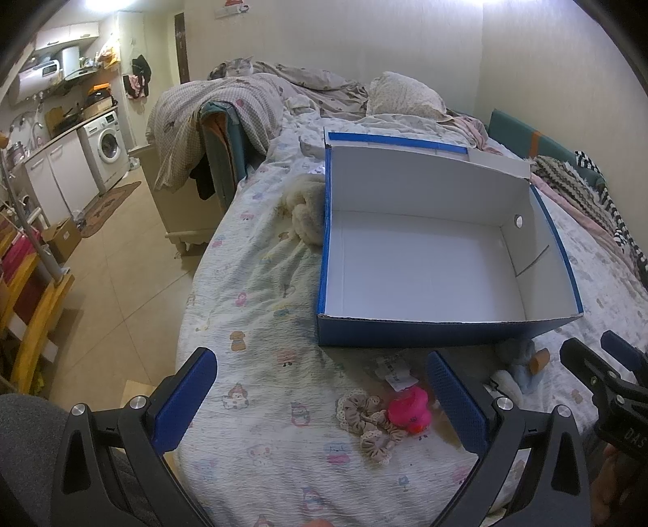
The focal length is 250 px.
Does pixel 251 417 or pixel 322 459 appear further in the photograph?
pixel 251 417

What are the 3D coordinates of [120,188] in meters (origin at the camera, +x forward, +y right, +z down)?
(1.813, -2.044, -0.891)

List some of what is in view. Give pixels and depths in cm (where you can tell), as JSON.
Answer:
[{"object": "bed sheet", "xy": [251, 324], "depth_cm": 30.0}, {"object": "pink rubber duck", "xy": [408, 410], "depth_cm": 20.6}, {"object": "cardboard tube", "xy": [541, 359]}, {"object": "tiled floor", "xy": [122, 264], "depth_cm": 106.1}, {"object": "cream plush", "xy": [304, 211], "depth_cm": 37.6}, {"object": "cat", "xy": [239, 67]}]

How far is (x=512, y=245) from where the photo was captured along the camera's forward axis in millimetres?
347

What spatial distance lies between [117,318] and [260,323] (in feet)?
3.291

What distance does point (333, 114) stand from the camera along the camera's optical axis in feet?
3.537

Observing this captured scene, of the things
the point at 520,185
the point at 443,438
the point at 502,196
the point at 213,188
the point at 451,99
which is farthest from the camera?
the point at 451,99

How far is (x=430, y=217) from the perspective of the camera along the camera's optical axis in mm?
389

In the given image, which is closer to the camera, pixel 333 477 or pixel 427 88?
pixel 333 477

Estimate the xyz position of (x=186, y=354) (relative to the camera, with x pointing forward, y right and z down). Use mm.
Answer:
(263, -165, 96)

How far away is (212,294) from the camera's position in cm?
33.6

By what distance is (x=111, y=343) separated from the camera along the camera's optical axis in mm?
750

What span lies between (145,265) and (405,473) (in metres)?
1.337

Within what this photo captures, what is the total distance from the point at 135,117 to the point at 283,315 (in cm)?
330.4

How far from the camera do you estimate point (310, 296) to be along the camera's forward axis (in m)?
0.331

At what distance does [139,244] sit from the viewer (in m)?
1.160

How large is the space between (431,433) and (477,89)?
2171 millimetres

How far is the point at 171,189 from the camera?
24.70 inches
